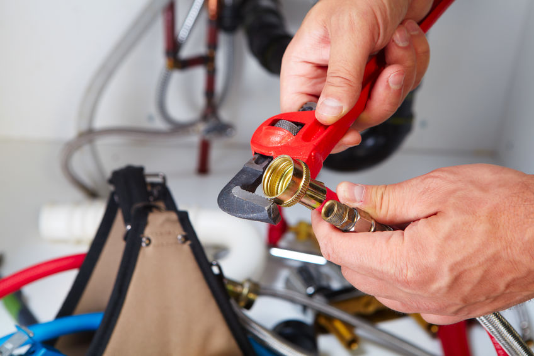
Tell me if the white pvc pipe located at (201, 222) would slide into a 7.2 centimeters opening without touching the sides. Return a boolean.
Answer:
True
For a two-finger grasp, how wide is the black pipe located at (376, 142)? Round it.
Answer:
~5 centimeters
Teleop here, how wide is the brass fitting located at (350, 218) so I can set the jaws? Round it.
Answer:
~2 centimeters
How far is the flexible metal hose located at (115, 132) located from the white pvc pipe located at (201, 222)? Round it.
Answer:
~20 centimeters
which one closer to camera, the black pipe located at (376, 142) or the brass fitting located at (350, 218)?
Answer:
The brass fitting
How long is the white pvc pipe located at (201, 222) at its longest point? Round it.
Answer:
~28 centimeters
